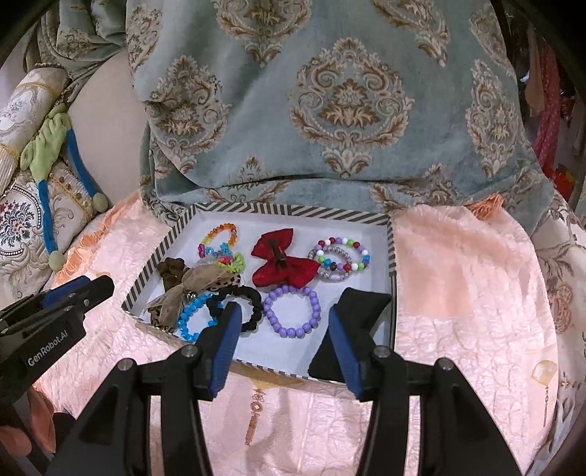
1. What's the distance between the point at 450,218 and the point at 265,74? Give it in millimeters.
About 393 millimeters apart.
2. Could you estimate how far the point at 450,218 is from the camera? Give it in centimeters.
That's 26.2 centimeters.
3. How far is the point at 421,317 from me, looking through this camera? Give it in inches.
Roughly 8.4 inches from the viewpoint.
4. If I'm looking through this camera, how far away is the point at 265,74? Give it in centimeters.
That's 31.3 centimeters.
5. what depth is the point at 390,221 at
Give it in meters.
About 0.275 meters from the camera.
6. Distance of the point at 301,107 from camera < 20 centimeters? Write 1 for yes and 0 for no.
0
